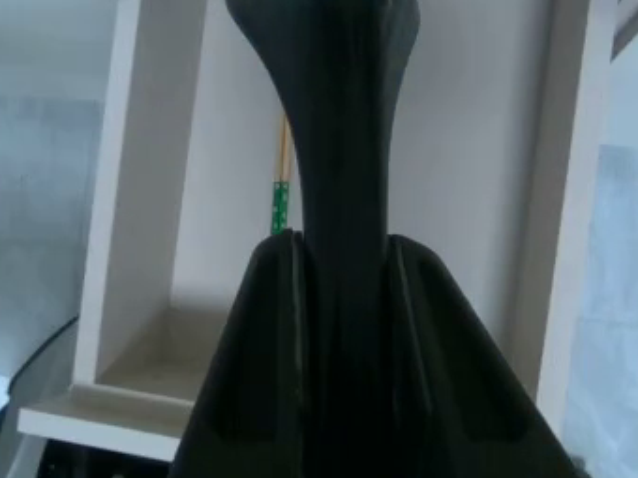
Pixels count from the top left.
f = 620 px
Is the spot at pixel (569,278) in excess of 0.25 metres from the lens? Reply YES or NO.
YES

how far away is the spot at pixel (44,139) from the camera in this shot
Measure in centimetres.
roughly 101.3 centimetres

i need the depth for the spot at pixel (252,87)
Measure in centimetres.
roughly 57.3 centimetres

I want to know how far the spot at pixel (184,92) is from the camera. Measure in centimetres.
roughly 55.2 centimetres

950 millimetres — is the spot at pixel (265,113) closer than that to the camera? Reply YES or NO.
YES

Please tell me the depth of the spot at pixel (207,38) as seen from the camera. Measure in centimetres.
roughly 57.4 centimetres

